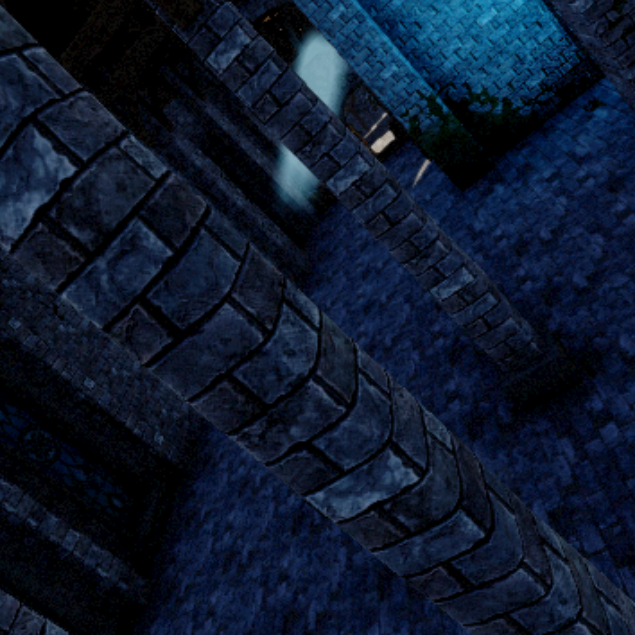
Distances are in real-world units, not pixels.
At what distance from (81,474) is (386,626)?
6971mm

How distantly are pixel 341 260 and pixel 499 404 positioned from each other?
26.2 ft

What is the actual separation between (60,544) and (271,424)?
882cm

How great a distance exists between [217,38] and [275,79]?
64 centimetres

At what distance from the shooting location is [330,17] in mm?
10709

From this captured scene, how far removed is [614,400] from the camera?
6.33 meters

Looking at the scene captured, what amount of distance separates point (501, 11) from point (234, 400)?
11.3 meters

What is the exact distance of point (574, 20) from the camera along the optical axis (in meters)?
8.31

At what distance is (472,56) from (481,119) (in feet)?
4.05

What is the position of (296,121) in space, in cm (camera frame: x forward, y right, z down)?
(542, -22, -188)

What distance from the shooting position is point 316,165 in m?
5.64

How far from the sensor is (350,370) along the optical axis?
222 centimetres

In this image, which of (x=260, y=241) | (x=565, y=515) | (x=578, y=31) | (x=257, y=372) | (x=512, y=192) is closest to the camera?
(x=257, y=372)

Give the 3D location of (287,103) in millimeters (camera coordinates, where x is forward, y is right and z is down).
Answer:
(5334, -301, -2028)

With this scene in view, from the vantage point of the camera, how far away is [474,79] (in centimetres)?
1154

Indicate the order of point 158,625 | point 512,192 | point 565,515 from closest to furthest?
point 565,515 < point 158,625 < point 512,192

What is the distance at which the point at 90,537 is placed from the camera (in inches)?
393

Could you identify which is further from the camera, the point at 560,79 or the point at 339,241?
the point at 339,241

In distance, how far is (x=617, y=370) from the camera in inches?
258

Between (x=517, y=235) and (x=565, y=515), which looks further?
(x=517, y=235)

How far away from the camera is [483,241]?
1043 cm

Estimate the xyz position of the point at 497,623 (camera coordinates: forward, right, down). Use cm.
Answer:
(264, 75, 130)

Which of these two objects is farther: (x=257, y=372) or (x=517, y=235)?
(x=517, y=235)
